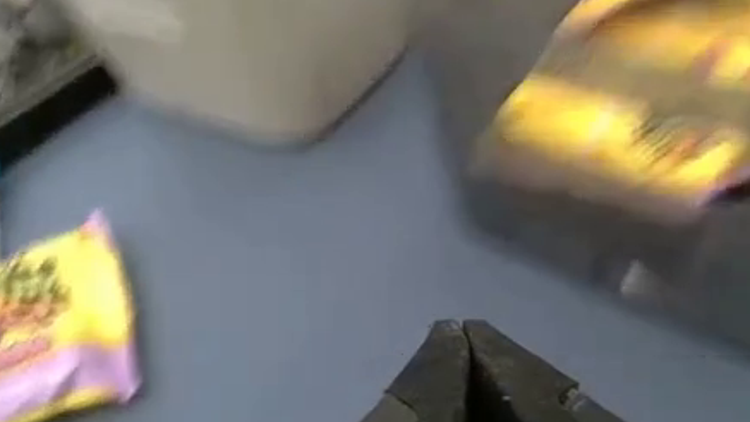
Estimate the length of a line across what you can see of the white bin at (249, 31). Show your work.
Real size ≈ 13.0 cm
Edges: (95, 42), (404, 42)
Size in the image = 404 - 95 = 309 px
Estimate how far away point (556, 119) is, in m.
0.179
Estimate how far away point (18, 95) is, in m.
0.264
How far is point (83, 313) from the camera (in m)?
0.176
